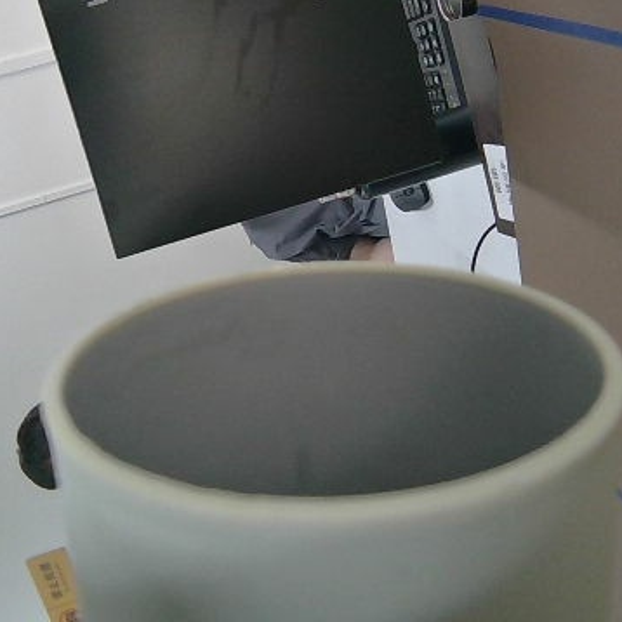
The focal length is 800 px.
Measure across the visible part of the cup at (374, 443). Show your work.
Physical size ≈ 7.3 cm
Edge pixels: (52, 443), (615, 443)
Size in pixels = 615 - 52 = 563 px
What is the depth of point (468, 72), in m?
0.805
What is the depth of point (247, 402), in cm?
15.2
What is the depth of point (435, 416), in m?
0.147
